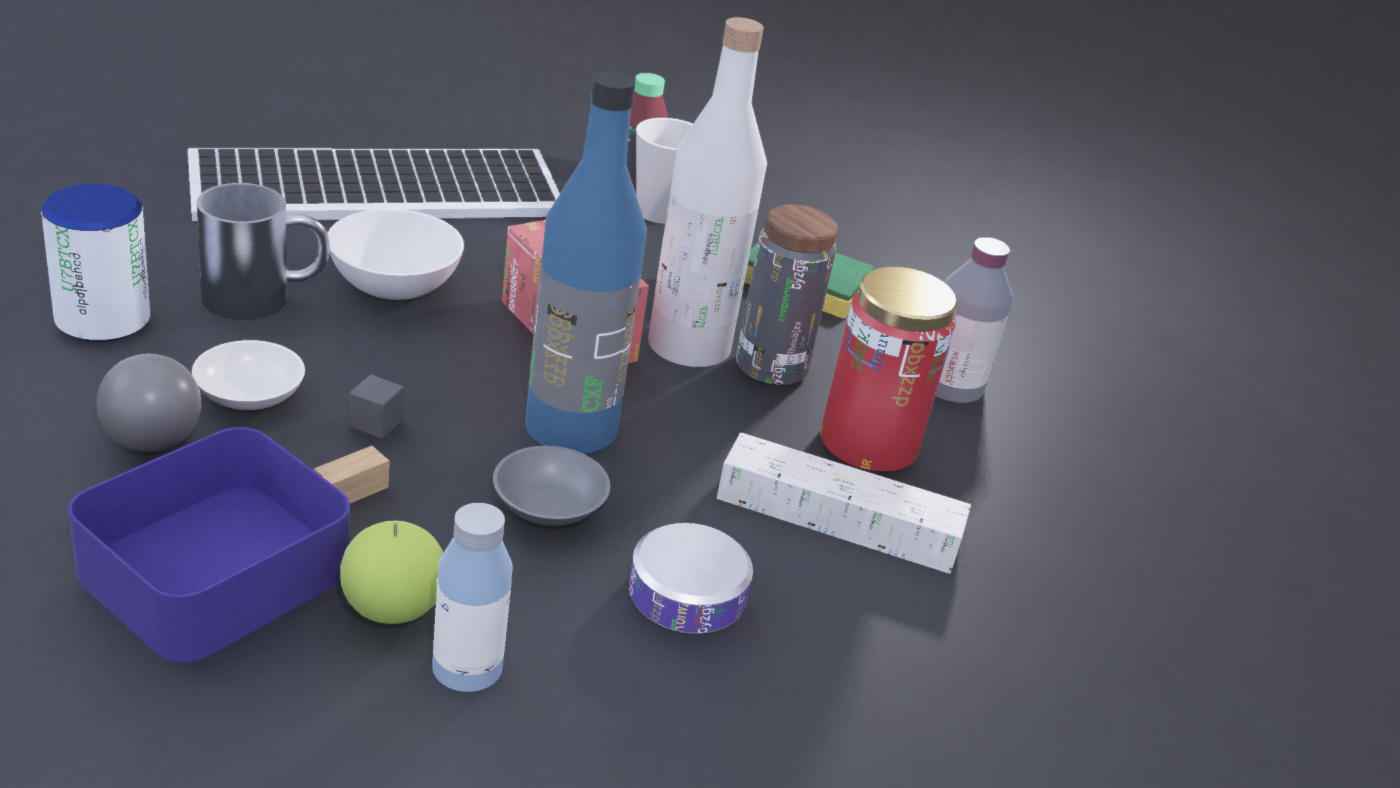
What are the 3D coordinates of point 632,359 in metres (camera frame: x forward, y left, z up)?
(1.276, 0.059, 0.030)

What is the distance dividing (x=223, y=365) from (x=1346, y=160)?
1.489 metres

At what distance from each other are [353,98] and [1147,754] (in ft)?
3.651

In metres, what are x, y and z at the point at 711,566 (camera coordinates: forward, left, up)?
(1.018, -0.008, -0.120)

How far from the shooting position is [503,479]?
3.586 feet

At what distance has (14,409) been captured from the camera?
1100 millimetres

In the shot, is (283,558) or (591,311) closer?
(283,558)

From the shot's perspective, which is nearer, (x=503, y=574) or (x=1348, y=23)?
(x=503, y=574)

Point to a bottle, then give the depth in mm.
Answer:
(472, 601), 891 mm

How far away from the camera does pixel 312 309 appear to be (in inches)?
50.12

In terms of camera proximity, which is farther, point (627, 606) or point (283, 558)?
point (627, 606)

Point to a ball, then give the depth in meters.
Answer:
(148, 402), 1.039 meters

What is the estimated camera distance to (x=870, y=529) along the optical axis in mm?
1106

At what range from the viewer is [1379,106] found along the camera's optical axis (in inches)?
84.13

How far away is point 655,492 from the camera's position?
1.134 metres

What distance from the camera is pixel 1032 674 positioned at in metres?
1.028

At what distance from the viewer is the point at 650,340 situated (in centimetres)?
130.4

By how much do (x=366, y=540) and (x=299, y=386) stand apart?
271 millimetres

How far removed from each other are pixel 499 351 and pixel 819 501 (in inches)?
12.94
